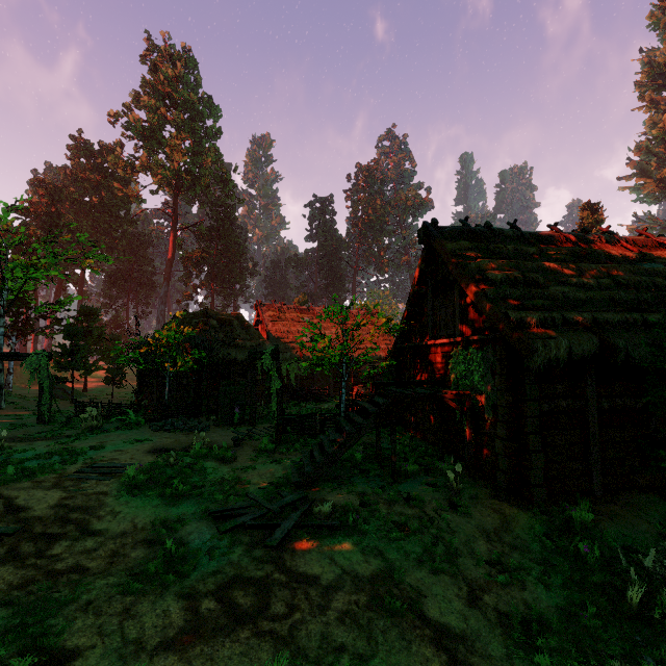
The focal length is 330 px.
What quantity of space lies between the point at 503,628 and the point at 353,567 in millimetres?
2205

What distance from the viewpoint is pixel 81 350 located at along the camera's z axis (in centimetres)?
2595

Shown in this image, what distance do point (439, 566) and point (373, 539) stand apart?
118cm

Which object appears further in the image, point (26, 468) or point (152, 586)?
point (26, 468)

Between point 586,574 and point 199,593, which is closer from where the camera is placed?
point 199,593

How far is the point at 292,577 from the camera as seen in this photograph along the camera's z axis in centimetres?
510

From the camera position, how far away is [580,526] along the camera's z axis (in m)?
6.23

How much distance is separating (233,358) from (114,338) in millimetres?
27427

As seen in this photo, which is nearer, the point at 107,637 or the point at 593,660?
the point at 107,637

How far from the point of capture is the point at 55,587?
486 centimetres

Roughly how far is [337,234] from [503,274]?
6295 cm

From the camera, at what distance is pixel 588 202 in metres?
43.3

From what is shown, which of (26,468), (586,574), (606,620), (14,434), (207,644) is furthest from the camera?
(14,434)

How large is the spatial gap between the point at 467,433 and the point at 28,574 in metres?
9.10

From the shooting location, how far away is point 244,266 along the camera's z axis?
202 ft

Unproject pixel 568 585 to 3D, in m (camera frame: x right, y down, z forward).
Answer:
(3.91, 4.18, 5.52)

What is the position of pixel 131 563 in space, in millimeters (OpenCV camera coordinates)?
(-3279, 3753, 5422)

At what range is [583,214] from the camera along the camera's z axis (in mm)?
43781

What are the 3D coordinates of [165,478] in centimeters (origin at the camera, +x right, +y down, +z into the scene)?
(-426, 370, 848)

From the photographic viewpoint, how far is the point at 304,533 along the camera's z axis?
20.0ft

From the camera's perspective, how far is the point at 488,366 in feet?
28.6

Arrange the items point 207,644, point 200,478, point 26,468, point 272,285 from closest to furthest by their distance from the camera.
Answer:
1. point 207,644
2. point 200,478
3. point 26,468
4. point 272,285

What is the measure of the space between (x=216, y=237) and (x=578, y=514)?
2404 inches
